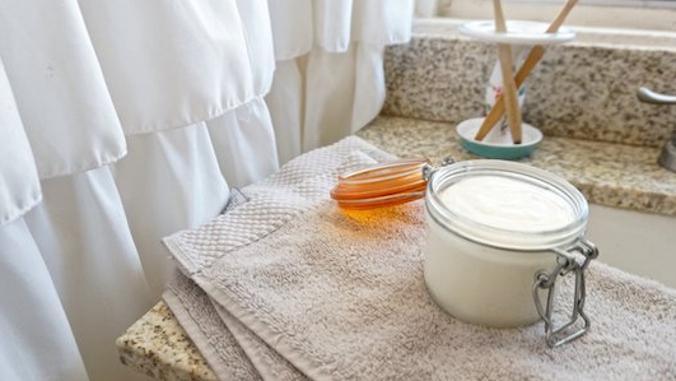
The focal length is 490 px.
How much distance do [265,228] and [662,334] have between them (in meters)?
0.33

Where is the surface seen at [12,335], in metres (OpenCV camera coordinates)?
(-0.26, 0.12, 0.38)

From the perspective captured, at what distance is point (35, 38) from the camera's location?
333 mm

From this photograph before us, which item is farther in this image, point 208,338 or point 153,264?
point 153,264

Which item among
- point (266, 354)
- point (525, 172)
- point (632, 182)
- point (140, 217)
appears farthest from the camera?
point (632, 182)

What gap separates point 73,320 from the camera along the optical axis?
18.1 inches

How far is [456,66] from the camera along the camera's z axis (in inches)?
29.3

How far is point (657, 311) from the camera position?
39cm

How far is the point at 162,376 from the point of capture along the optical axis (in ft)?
1.22

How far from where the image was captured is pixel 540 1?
793mm

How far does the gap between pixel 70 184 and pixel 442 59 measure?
548 mm

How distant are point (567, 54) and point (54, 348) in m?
0.69

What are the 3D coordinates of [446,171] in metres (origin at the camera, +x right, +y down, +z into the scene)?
(0.09, -0.02, 0.42)

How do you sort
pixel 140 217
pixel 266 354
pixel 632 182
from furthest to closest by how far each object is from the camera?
pixel 632 182 → pixel 140 217 → pixel 266 354

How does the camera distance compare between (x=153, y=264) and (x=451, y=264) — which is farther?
(x=153, y=264)

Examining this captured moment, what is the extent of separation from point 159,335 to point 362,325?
0.16m

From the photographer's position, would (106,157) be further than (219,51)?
No

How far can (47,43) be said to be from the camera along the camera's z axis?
0.34 m

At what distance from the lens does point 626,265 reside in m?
0.64

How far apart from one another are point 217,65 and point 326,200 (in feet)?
0.58

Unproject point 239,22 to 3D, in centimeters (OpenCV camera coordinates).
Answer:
(-10, -16, 48)

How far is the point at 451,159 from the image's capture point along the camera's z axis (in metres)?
0.47

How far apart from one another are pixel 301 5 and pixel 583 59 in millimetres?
388
